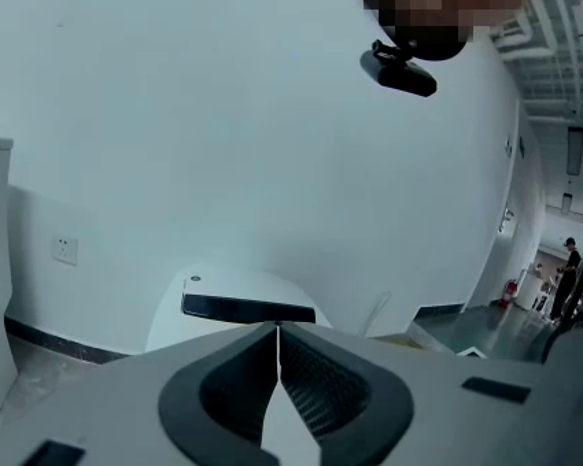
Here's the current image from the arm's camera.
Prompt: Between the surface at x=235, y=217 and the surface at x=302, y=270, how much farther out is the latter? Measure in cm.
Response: The difference in camera distance, the surface at x=302, y=270 minus the surface at x=235, y=217, is 13.3 centimeters.

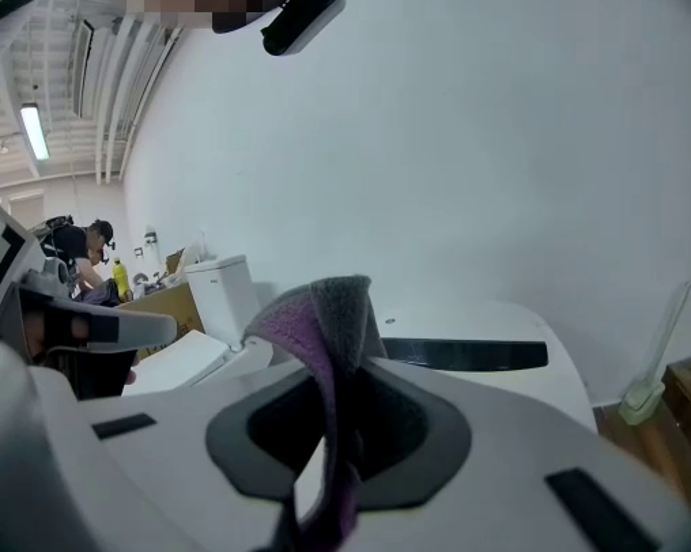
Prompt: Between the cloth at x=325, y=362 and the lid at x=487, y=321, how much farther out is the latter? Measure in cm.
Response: The difference in camera distance, the lid at x=487, y=321 minus the cloth at x=325, y=362, is 24.6 centimeters.

